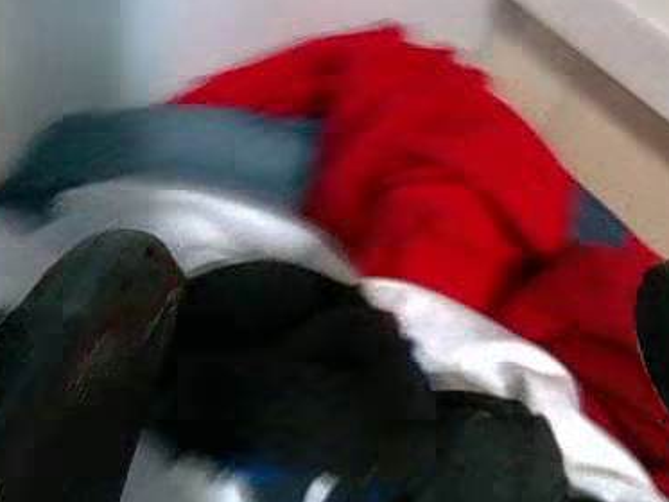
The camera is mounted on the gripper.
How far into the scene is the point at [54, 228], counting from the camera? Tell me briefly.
Relative to the camera, the point at [54, 228] sits at a depth of 20.8 centimetres.
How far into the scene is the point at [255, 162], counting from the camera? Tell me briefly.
Relative to the camera, the point at [255, 162] sits at a depth of 26.1 centimetres.
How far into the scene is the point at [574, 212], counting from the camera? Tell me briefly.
Relative to the camera, the point at [574, 212] sits at a depth of 25.0 centimetres.
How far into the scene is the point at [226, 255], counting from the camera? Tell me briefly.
Relative to the camera, the point at [226, 255] sits at a depth of 20.4 centimetres.
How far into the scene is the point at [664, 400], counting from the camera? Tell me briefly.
Relative to the camera, the point at [664, 400] sits at a depth of 9.6 centimetres.
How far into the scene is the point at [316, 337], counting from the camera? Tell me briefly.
Relative to the camera, the point at [316, 337] sits at a depth of 18.0 centimetres.
